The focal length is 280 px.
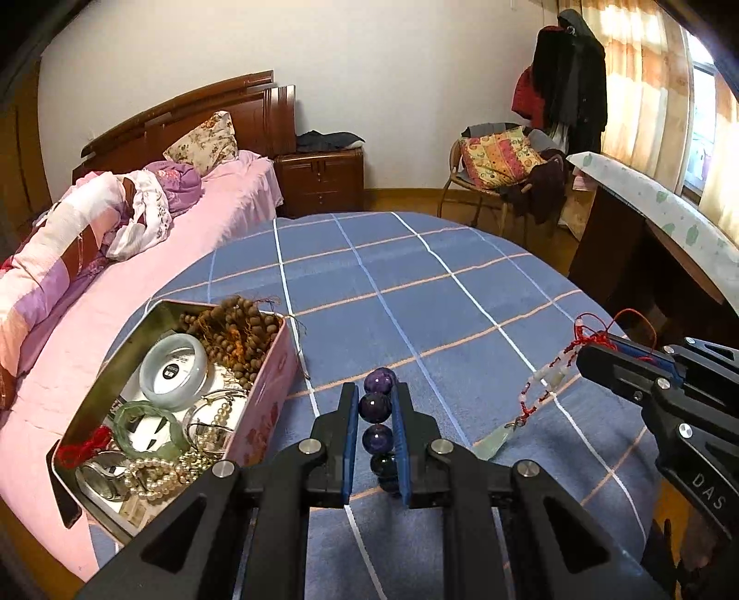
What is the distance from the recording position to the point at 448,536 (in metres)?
0.05

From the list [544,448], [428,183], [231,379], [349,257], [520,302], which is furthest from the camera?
[428,183]

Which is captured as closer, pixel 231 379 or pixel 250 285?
pixel 231 379

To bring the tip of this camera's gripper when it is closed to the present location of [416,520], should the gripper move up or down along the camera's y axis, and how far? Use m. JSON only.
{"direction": "down", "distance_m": 0.087}

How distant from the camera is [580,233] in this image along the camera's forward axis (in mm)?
1669

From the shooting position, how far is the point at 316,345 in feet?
0.80

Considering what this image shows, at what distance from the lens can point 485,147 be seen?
1.21 metres

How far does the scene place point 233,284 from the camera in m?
0.30

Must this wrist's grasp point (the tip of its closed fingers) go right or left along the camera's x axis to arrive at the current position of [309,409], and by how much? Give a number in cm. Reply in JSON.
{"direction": "left", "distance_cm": 4.6}

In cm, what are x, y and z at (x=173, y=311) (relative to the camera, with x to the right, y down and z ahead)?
(-18.9, -0.7, 22.3)

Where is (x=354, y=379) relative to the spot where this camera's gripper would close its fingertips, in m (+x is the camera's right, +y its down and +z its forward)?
(-0.014, 0.012, 0.089)

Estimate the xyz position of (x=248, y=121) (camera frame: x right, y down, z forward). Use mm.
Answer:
(-757, -1208, 1302)

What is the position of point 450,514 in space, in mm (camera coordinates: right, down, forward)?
(18, 46, 54)

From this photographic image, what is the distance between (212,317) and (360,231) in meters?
0.24

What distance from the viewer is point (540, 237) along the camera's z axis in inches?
67.12

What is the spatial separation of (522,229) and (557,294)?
4.786 feet

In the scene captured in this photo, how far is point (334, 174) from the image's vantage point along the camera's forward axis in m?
1.51

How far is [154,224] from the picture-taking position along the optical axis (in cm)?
70.6

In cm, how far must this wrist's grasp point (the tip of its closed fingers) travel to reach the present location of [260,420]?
8.3

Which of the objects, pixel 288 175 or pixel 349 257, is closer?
pixel 349 257

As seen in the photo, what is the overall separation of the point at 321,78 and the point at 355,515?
211.4 cm

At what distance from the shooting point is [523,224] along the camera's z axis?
4.613 ft

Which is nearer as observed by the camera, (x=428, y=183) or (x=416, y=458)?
(x=416, y=458)

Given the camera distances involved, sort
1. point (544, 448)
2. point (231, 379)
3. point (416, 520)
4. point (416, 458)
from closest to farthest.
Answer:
point (416, 458), point (416, 520), point (544, 448), point (231, 379)

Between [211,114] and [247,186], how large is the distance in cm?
81.7

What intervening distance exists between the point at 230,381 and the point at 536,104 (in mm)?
2107

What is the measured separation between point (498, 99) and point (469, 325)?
89.59 inches
